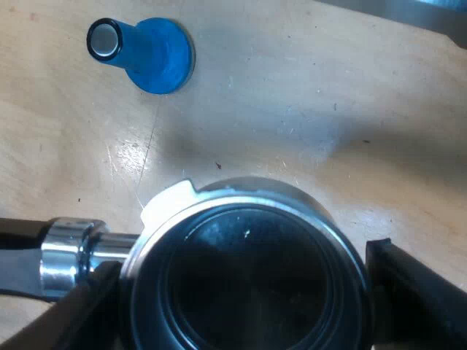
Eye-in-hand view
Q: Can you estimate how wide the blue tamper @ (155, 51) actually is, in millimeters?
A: 43 mm
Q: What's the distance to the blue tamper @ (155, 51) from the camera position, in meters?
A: 0.283 m
